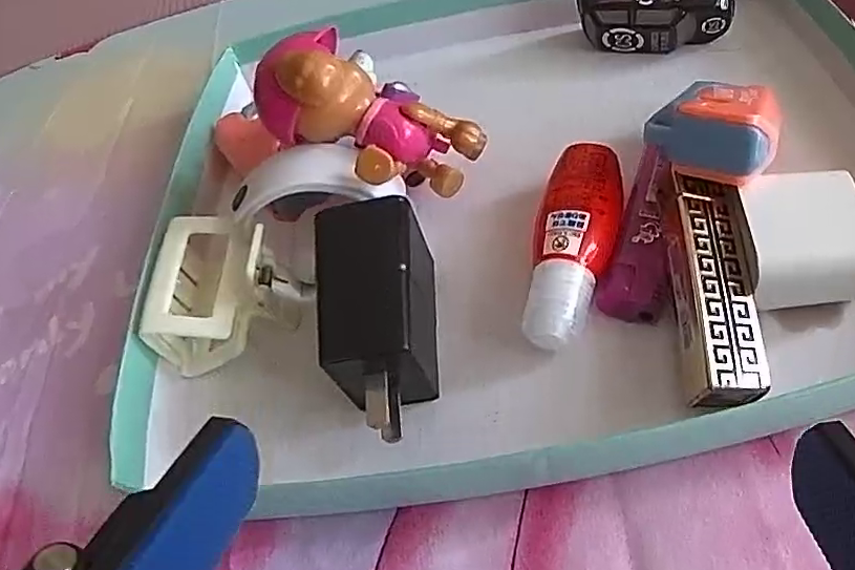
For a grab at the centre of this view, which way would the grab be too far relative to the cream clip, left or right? Right
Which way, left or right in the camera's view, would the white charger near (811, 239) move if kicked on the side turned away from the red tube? Left
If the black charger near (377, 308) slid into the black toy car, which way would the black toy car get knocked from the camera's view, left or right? Right
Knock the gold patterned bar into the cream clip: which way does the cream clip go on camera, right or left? Left
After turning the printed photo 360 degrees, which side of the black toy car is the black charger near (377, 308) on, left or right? Left
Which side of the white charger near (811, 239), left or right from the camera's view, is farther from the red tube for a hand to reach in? Right
